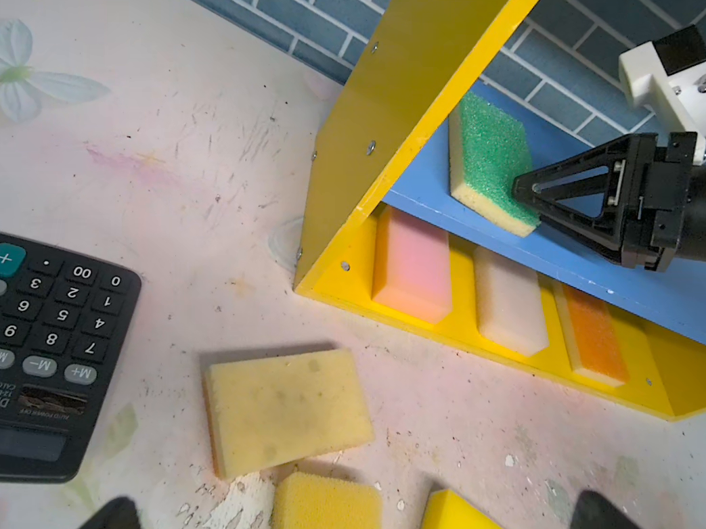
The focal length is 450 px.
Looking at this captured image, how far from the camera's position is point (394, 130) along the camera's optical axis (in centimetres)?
29.3

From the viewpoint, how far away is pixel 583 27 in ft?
1.797

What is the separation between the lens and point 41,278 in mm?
297

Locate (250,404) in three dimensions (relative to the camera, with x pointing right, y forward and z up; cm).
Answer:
(-7.0, 31.7, -8.9)

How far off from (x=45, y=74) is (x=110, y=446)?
30.9 cm

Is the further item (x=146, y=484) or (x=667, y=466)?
(x=667, y=466)

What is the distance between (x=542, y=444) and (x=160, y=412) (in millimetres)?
354

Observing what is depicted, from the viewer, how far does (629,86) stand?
0.297m

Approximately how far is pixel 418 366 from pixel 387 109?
0.222 m

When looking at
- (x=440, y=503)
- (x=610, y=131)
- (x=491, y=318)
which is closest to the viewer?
(x=440, y=503)

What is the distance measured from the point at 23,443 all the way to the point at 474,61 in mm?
296

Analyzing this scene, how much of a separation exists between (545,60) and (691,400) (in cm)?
42.8

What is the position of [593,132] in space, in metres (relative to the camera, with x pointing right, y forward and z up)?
(0.346, 0.652, 0.176)

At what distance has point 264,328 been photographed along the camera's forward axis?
0.373 m

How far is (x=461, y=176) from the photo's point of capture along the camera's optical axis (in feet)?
1.062

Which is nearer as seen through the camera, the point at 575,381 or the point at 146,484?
the point at 146,484

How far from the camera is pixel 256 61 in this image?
21.18 inches

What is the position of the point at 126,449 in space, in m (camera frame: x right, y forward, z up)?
(-0.141, 0.290, -0.108)

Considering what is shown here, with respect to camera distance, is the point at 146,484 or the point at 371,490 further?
the point at 371,490

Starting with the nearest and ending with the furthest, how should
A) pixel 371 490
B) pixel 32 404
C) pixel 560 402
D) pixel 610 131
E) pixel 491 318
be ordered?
pixel 32 404
pixel 371 490
pixel 491 318
pixel 560 402
pixel 610 131

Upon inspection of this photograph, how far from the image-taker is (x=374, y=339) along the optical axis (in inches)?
16.51

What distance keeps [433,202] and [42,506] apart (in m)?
0.289

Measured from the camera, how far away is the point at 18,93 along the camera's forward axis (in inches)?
14.78
